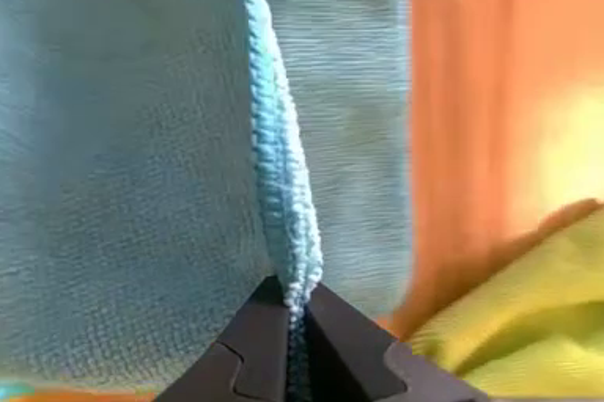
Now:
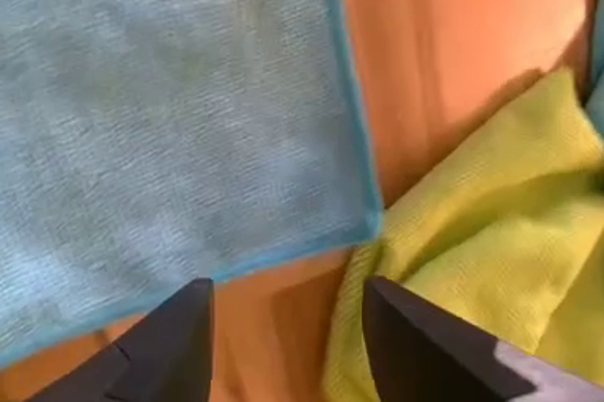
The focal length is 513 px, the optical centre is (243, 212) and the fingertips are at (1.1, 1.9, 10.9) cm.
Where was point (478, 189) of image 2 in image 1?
[529, 304]
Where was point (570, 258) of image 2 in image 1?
out of view
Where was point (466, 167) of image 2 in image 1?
[519, 281]
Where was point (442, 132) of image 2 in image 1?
[500, 246]
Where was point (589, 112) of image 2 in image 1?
out of view
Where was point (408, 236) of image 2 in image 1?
[460, 338]
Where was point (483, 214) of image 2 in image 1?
[532, 329]
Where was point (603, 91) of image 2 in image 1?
out of view
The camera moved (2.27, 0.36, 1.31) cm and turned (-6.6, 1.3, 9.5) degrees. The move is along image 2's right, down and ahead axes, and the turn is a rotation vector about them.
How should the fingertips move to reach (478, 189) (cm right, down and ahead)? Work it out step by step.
In image 1: (529, 304)
Lens distortion: small
Without the rotation = (529, 304) rotated by (6.6, -1.3, -9.5) degrees = (518, 197)
Shift in x = 518 - 478 = 40 px
Pixels from centre = 518 - 243 = 275 px
Depth = (focal length × move right - pixels from centre × move ahead) / shift = (513 × 2.27 - 275 × 1.31) / 40 = (1164.51 - 360.25) / 40 = 804.26 / 40 = 20.1 cm
Right of the camera = (x - centre x) × depth / focal length = (478 - 243) × 20.1 / 513 = 9.2 cm
Down from the camera = (y - centre y) × depth / focal length = (189 - 212) × 20.1 / 513 = -0.9 cm
From the fingertips = (right, down, depth) - fingertips = (9.2, -0.9, 20.1) - (1.1, 1.9, 10.9) = (8.1, -2.8, 9.2) cm
Would closing now pinch that exact spot? no
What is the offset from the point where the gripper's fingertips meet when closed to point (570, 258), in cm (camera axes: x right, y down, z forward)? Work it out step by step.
In image 1: out of view, so can't triangulate
Depth ≈ 20.0 cm
Right of the camera ≈ 12.9 cm
Down from the camera ≈ 1.8 cm
From the fingertips = (right, down, depth) - fingertips = (12.9, 1.8, 20.0) - (1.1, 1.9, 10.9) = (11.8, -0.1, 9.1) cm
Would closing now pinch that exact spot? no
